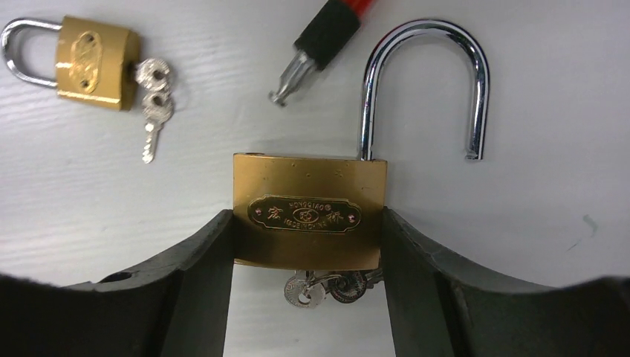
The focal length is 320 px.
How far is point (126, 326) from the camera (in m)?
0.06
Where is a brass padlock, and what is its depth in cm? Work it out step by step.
Location: (97, 44)
Opposite edges: (61, 97), (78, 18)
Span in pixels = √((78 − 61)² + (97 − 18)²) = 81 px
Actual span ≈ 3.6 cm
Distance = focal length × actual span / span in pixels = 320 × 3.6 / 81 = 14.2 cm
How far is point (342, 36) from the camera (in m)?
0.13
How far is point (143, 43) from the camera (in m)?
0.15
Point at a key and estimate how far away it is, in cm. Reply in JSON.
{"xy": [158, 108], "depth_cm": 15.2}
